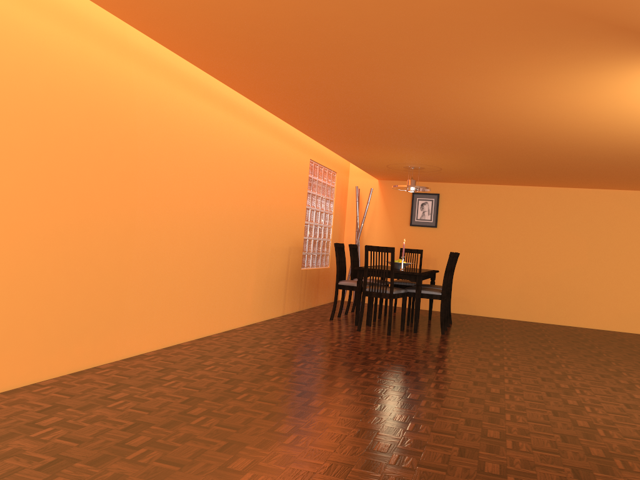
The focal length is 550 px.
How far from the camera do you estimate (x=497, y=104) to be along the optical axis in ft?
11.1

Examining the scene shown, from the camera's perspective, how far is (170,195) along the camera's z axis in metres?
3.68

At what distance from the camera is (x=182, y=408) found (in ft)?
8.18

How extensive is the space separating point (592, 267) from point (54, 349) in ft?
20.2

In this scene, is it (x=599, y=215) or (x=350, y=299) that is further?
(x=599, y=215)

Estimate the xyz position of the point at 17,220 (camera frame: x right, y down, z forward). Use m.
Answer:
(-1.38, -0.09, 2.53)

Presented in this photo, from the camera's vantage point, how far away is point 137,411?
2.40 metres

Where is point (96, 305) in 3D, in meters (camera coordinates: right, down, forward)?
(-1.24, 0.37, 3.07)

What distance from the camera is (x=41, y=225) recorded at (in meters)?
2.67

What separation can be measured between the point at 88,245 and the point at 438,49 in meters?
2.05

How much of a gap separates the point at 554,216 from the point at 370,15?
5.51 m

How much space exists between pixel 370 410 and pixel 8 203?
75.8 inches

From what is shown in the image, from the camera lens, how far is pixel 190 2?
223cm

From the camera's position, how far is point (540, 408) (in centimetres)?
297

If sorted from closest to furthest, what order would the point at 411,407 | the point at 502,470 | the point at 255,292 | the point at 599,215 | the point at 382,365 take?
the point at 502,470, the point at 411,407, the point at 382,365, the point at 255,292, the point at 599,215

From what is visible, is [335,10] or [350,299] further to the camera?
[350,299]

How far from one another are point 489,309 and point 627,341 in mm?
1685

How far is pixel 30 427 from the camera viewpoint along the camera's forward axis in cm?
212

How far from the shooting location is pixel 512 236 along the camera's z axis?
7108 mm

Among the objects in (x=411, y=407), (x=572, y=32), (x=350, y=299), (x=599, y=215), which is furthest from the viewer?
(x=599, y=215)

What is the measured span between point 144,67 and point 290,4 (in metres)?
1.49

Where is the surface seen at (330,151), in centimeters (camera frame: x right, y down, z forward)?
(13, -110, 690)

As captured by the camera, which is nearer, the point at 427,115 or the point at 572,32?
the point at 572,32
